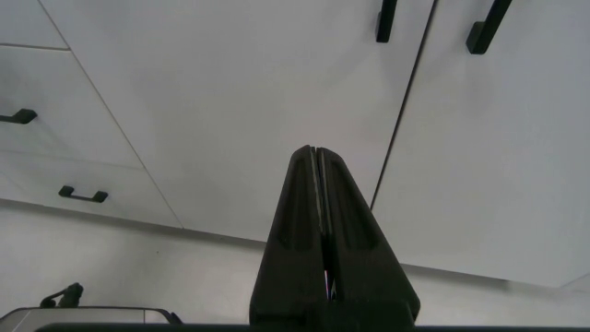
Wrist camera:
(1) Please determine whether the spot at pixel (x=213, y=220) is closer to the camera than the spot at pixel (x=395, y=209).
Solution: No
(2) Please determine whether the spot at pixel (x=574, y=274) is closer to the camera than the spot at pixel (x=225, y=314).
Solution: Yes
(3) Please determine whether the spot at pixel (x=328, y=71) is closer to the camera than the spot at pixel (x=172, y=87).
Solution: Yes
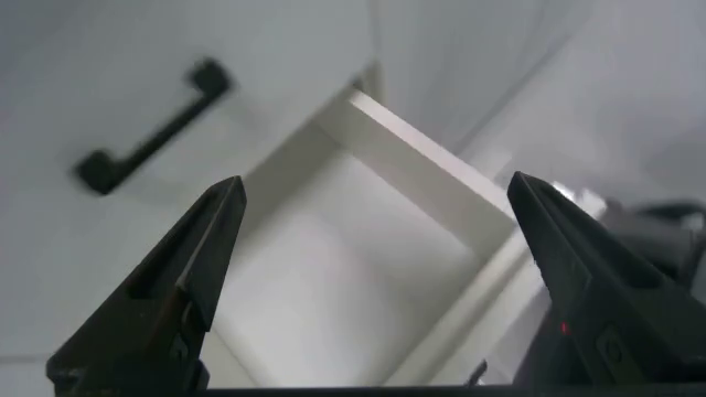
(4) Please determine whether the spot at pixel (x=566, y=294) is closer to the camera than the spot at pixel (x=269, y=15).
Solution: Yes
(5) Please determine whether the spot at pixel (x=335, y=220) is closer to the camera than the spot at pixel (x=642, y=340).
Solution: No
(6) Please determine whether the spot at pixel (x=409, y=46) is closer to the camera than the spot at pixel (x=201, y=323).
Solution: No
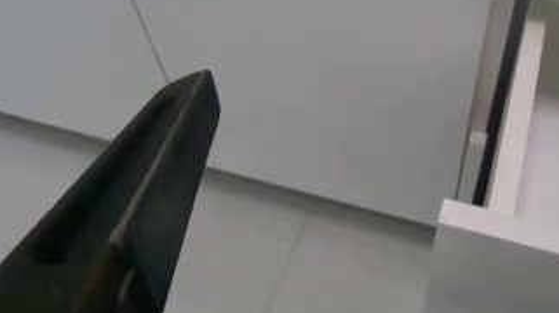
(7) Please determine whether the spot at pixel (x=465, y=277) is closer to the camera than the spot at pixel (x=331, y=152).
Solution: Yes
(8) Please determine whether the spot at pixel (x=406, y=72) is closer to the camera than the spot at pixel (x=225, y=293).
Solution: Yes
(9) Please determine whether the spot at pixel (x=303, y=68) is closer to the camera than the spot at pixel (x=424, y=33).
Solution: No
